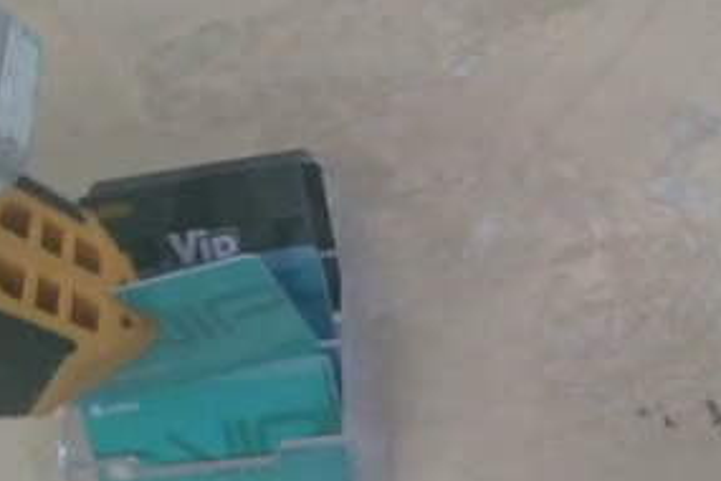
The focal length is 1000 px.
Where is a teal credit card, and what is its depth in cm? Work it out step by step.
Position in the image: (239, 413)
Edge pixels: (88, 438), (338, 396)
Span in the image = √((338 - 88)² + (438 - 396)²) = 254 px
True span ≈ 9.0 cm
Distance = focal length · true span / span in the image = 1000 · 9.0 / 254 = 35.4 cm
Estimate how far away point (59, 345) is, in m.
0.257
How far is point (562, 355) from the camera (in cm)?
36.8
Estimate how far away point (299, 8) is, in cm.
51.5
